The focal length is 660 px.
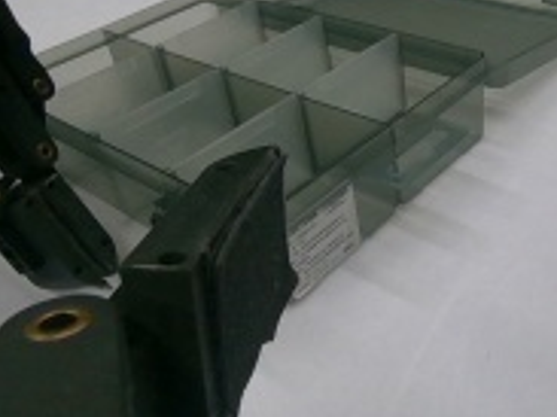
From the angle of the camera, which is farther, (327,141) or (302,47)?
(302,47)

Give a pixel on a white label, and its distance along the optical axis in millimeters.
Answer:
(324,238), 228 millimeters

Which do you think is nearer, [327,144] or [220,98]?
[327,144]

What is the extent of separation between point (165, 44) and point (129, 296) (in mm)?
275

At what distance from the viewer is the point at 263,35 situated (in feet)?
1.207

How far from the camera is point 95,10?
1.670 ft

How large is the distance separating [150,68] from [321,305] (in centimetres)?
16.2

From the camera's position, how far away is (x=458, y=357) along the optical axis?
0.199 metres

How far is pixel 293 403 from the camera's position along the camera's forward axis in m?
0.203

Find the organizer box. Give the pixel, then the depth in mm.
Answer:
[296,105], 265 mm

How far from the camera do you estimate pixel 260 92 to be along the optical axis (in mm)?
286

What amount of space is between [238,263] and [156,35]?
0.315m

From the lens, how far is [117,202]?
0.964 ft

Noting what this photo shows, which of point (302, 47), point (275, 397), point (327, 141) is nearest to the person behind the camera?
point (275, 397)

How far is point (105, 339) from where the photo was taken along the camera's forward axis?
0.071m

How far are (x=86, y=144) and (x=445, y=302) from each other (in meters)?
0.150

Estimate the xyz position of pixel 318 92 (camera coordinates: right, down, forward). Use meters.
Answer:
(0.017, -0.048, 0.274)

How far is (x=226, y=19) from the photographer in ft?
1.154

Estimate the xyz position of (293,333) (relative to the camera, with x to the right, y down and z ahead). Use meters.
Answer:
(0.006, 0.041, 0.224)
